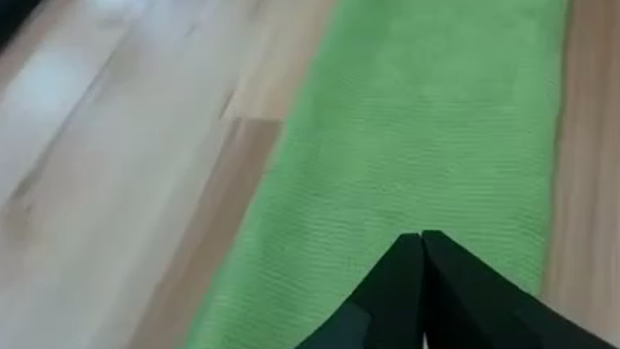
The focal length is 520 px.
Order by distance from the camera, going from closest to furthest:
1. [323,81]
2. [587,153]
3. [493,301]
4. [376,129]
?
[493,301] < [587,153] < [376,129] < [323,81]

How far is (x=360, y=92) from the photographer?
0.219 metres

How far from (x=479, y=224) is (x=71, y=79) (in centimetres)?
23.6

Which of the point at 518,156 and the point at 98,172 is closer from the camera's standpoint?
the point at 518,156

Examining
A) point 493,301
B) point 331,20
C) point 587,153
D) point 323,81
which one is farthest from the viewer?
point 331,20

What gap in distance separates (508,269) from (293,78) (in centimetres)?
13.0

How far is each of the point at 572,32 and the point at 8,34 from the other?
33.1 centimetres

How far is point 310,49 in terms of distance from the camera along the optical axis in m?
0.245

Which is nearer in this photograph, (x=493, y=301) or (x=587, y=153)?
(x=493, y=301)

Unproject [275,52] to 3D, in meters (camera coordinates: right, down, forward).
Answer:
(-0.016, -0.059, 0.253)

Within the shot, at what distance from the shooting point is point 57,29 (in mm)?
334

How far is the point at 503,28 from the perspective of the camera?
0.211m

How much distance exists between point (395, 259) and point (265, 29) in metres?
0.200

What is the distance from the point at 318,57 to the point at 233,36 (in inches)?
2.16

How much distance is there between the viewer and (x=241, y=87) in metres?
0.247

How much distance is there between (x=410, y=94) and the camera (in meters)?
0.209

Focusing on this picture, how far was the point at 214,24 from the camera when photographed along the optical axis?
0.928ft

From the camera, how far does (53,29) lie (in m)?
0.335

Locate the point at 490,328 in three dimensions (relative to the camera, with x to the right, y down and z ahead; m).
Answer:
(0.023, 0.019, 0.063)

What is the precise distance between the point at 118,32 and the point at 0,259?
139mm

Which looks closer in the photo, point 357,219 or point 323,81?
point 357,219

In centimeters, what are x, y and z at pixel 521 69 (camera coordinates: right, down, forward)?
(8.3, -4.1, 19.6)

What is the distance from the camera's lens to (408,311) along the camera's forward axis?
0.227ft
